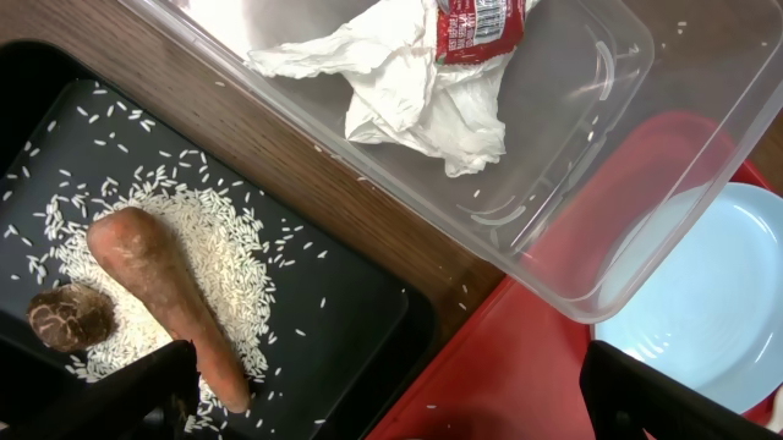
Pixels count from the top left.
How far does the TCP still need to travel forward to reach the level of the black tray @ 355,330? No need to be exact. 6 in
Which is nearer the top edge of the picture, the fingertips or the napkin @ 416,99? the napkin @ 416,99
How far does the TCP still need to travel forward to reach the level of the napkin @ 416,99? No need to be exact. 6 in
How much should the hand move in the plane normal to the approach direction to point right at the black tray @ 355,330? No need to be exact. 1 in left, 5 in down
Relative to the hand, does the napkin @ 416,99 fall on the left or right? right
